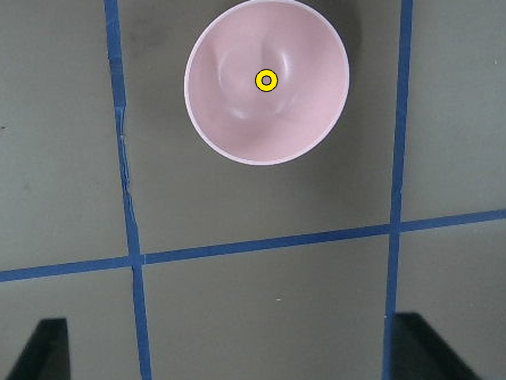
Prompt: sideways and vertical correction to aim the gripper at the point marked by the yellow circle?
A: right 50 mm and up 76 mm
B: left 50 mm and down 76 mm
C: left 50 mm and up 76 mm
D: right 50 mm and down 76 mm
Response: A

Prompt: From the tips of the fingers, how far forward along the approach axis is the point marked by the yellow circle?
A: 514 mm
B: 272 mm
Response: B

